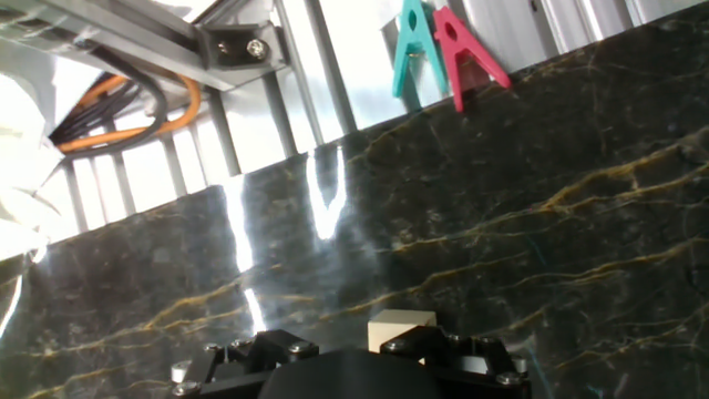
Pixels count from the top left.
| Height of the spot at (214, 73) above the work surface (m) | 0.030 |
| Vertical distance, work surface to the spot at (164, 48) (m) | 0.070 |
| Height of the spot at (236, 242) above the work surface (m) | 0.000 |
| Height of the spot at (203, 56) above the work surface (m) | 0.037 |
